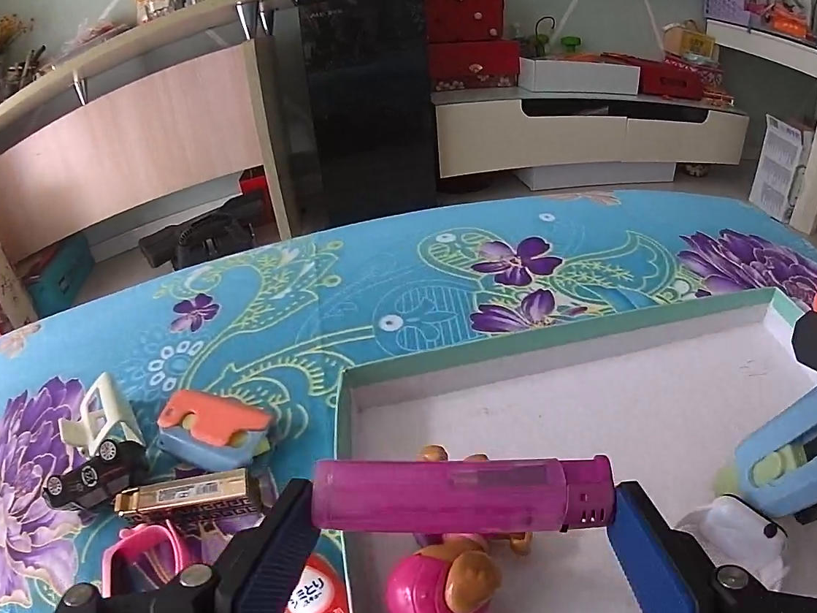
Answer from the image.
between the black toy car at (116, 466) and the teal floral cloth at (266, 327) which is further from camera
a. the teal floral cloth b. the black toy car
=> a.
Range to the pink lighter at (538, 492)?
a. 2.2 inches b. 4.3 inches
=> b.
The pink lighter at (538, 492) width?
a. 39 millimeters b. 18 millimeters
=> b.
